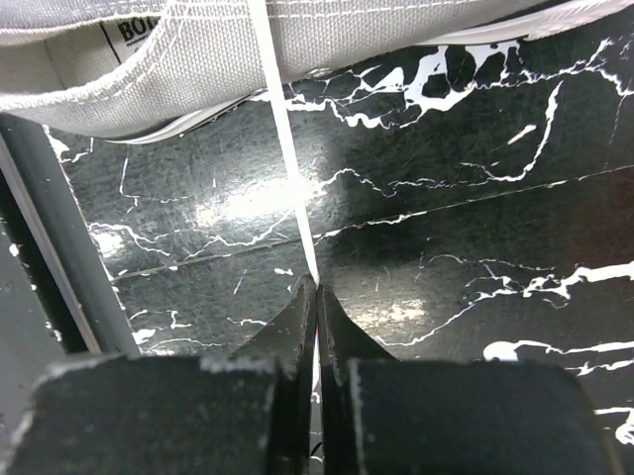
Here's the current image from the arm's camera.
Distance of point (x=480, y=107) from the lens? Close to 149 mm.
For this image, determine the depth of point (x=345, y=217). Depth: 169 mm.
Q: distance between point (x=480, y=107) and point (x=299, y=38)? Best guess: 83 mm.
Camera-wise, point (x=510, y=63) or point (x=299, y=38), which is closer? It's point (x=299, y=38).
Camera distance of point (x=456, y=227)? Roughly 164 mm.
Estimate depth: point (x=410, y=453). Approximately 33 mm.
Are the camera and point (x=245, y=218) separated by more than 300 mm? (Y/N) N.
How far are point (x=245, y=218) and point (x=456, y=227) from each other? Close to 92 mm.
